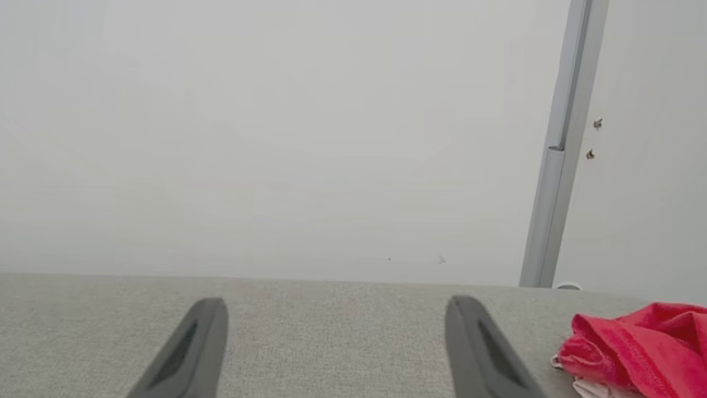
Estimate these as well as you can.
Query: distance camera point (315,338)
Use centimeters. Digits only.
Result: 38.6
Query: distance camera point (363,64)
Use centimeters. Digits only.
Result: 59.2
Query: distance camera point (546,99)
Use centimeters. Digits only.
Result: 62.2
